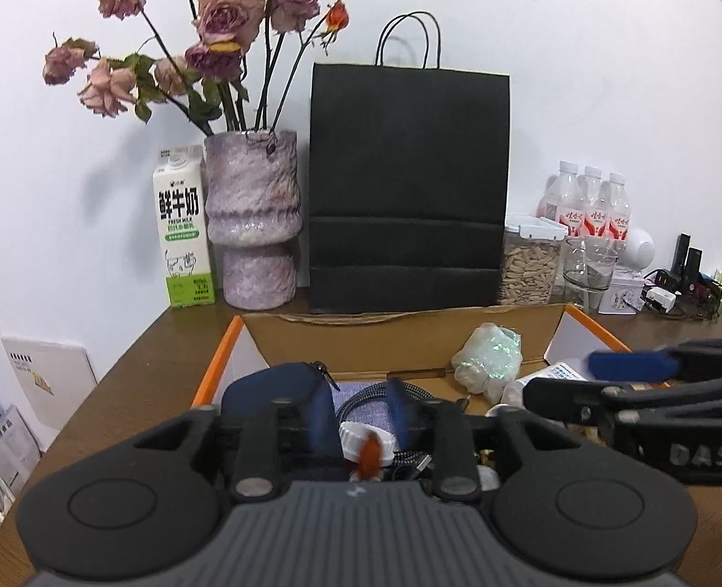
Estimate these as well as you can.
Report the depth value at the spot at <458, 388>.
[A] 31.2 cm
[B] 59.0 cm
A

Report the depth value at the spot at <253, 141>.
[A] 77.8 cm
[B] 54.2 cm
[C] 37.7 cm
C

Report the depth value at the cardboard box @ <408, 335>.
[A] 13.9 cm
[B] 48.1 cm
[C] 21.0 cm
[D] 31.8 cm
D

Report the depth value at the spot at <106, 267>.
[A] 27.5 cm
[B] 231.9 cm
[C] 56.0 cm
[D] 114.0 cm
C

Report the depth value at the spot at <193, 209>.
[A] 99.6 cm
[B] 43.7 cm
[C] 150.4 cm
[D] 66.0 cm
B

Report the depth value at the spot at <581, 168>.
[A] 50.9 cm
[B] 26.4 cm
A

